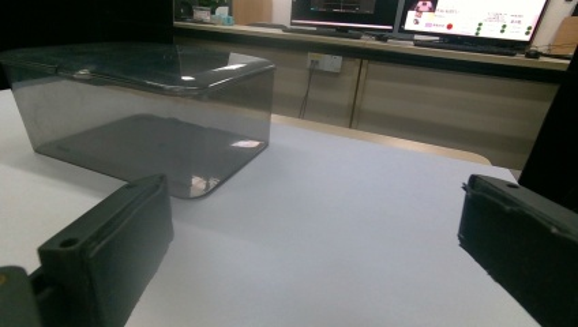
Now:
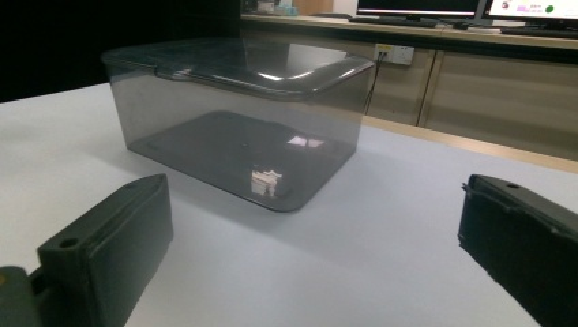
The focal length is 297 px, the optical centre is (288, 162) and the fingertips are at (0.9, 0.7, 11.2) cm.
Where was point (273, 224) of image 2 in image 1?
[181, 209]
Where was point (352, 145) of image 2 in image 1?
[263, 139]
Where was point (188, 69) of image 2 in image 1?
[89, 69]
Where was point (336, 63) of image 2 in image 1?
[237, 64]
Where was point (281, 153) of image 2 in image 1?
[188, 147]
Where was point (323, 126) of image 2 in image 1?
[226, 120]
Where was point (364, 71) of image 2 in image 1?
[266, 72]
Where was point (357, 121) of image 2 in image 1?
[267, 119]
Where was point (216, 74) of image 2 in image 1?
[116, 73]
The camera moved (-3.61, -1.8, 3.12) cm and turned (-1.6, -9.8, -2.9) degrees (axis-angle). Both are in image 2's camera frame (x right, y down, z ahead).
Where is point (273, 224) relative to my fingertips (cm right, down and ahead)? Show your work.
Match in image 1: (181, 209)
Lens distortion: small
Without the rotation = (181, 209) rotated by (1.6, 9.8, 2.9) degrees = (234, 195)
Parallax in x = 234 − 273 = -39 px
Pixels from centre = 234 − 288 = -54 px
Depth = (focal length × move right − pixels from centre × move ahead) ÷ parallax = (297 × (-3.61) − (-54) × 3.12) ÷ (-39) = (-1072.17 − (-168.48)) ÷ (-39) = -903.69 ÷ (-39) = 23.2 cm
Right of the camera = (x − centre x) × depth ÷ focal length = (273 − 288) × 23.2 ÷ 297 = -1.2 cm
Down from the camera = (y − centre y) × depth ÷ focal length = (224 − 162) × 23.2 ÷ 297 = 4.8 cm
Offset = (right, down, depth) − fingertips = (-1.2, 4.8, 23.2) − (0.9, 0.7, 11.2) = (-2.1, 4.1, 12.0) cm
If I closed now, would that point be between the fingertips? no
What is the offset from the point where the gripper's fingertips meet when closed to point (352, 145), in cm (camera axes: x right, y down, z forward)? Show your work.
Match in image 1: (263, 139)
Lens distortion: small
Without the rotation = (263, 139) rotated by (1.6, 9.8, 2.9) degrees = (315, 131)
Parallax in x = 315 − 352 = -37 px
Pixels from centre = 315 − 288 = 27 px
Depth = (focal length × move right − pixels from centre × move ahead) ÷ parallax = (297 × (-3.61) − 27 × 3.12) ÷ (-37) = (-1072.17 − 84.24) ÷ (-37) = -1156.41 ÷ (-37) = 31.3 cm
Right of the camera = (x − centre x) × depth ÷ focal length = (352 − 288) × 31.3 ÷ 297 = 6.7 cm
Down from the camera = (y − centre y) × depth ÷ focal length = (145 − 162) × 31.3 ÷ 297 = -1.8 cm
Offset = (right, down, depth) − fingertips = (6.7, -1.8, 31.3) − (0.9, 0.7, 11.2) = (5.8, -2.5, 20.1) cm
If I closed now, would that point be between the fingertips? no
